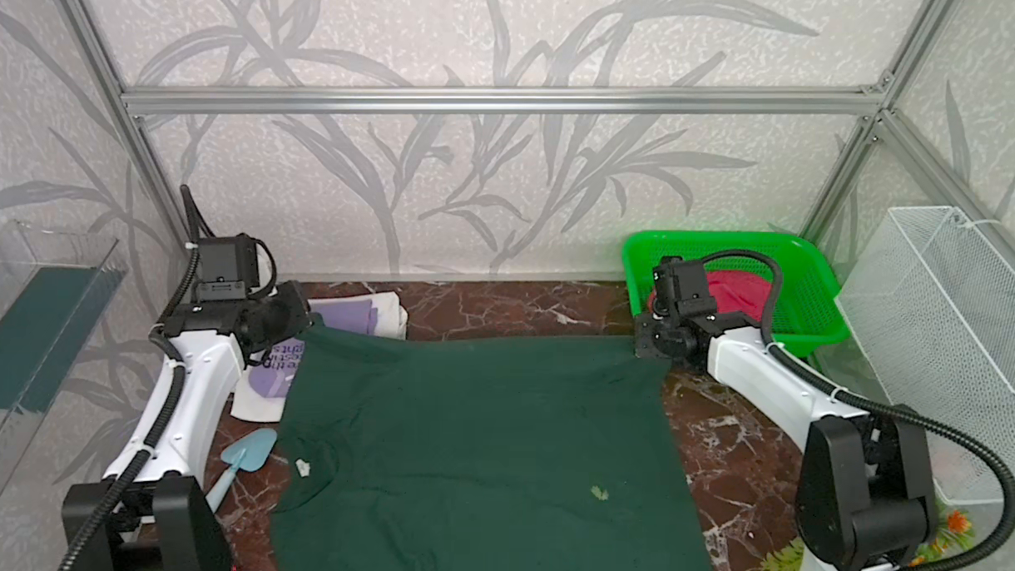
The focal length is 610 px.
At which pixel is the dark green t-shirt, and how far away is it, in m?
(406, 540), 0.891 m
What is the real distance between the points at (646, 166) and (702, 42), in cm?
22.2
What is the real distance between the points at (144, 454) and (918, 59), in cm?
113.3
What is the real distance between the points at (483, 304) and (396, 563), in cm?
52.7
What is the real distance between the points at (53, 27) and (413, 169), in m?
0.552
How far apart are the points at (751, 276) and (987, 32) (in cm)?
51.0
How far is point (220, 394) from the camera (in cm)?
57.9
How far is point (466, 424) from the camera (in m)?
1.016
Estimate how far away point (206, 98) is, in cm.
96.3
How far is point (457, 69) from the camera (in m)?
0.959
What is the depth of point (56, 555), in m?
0.841
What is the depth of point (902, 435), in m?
0.512
